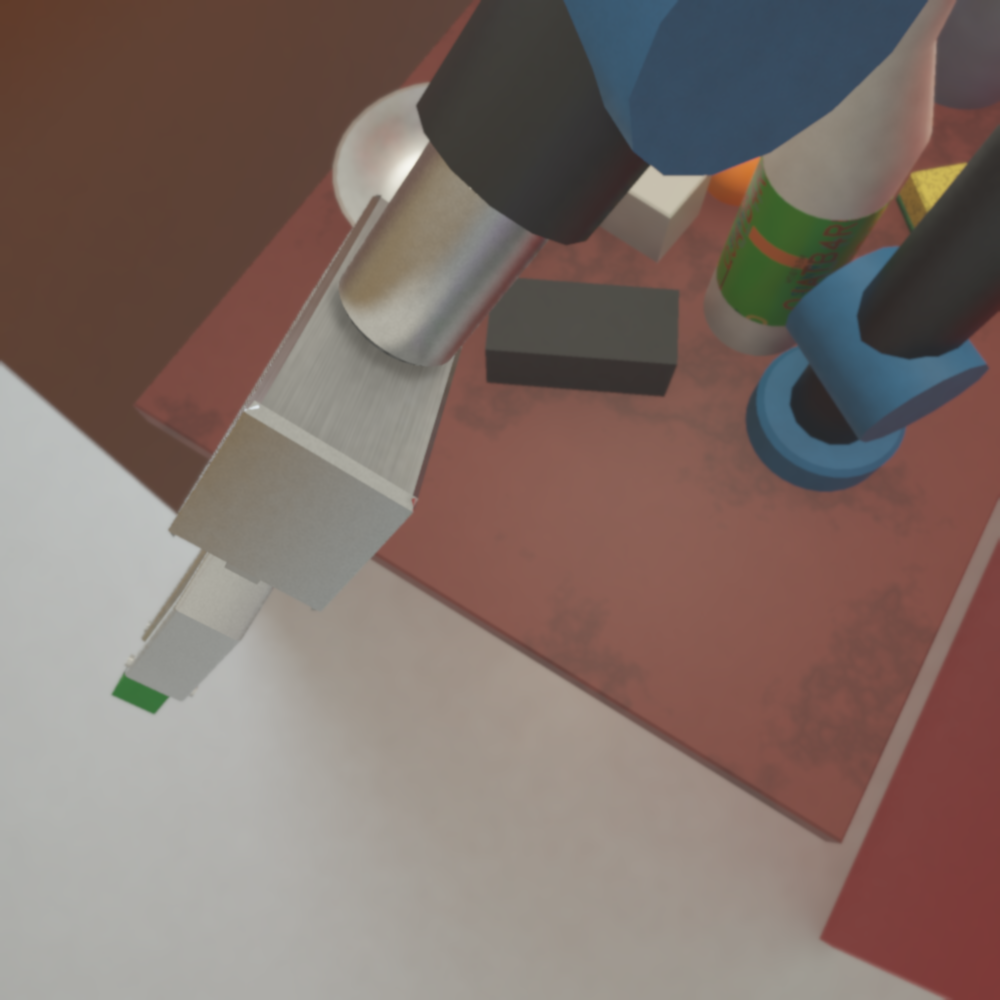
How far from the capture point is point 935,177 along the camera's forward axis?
2.018 ft

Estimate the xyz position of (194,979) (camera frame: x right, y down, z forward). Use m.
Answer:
(-0.415, 0.652, 1.157)

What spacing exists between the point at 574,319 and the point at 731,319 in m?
0.110

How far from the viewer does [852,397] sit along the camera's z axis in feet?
1.517

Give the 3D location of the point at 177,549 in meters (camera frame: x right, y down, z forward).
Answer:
(-0.514, 0.079, 1.357)

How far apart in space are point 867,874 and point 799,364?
0.879m

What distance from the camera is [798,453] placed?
1.768 ft

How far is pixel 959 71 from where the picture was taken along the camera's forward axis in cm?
63.7

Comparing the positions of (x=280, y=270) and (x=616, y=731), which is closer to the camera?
(x=280, y=270)

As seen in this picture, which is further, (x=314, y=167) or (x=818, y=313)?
(x=314, y=167)

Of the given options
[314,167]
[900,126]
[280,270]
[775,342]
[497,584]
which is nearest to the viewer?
[900,126]

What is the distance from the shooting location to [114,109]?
0.702 metres

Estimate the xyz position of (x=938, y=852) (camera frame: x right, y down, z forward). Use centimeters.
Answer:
(51.4, 41.3, 99.8)

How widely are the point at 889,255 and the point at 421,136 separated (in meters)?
0.359

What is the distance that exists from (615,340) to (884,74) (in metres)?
0.211

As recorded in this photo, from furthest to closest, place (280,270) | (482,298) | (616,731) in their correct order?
(616,731)
(280,270)
(482,298)

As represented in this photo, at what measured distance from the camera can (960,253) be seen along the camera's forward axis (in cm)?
37.5

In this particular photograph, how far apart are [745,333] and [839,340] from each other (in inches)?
4.90

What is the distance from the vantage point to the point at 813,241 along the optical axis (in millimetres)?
478

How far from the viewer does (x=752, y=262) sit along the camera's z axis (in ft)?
1.707

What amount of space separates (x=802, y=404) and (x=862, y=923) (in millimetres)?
852

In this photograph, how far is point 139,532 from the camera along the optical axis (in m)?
1.367

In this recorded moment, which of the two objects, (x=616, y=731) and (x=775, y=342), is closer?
(x=775, y=342)
